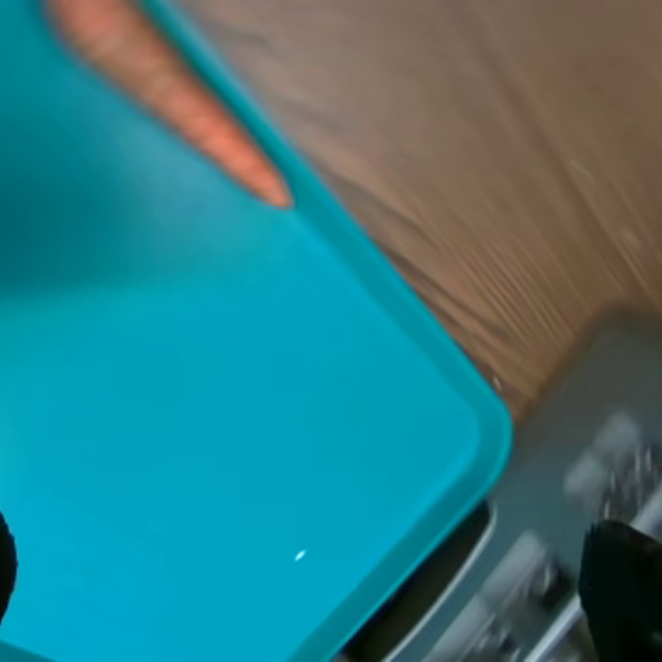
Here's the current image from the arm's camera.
The arm's lateral step to align the jaws with the teal plastic tray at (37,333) is 0.117 m to the left.
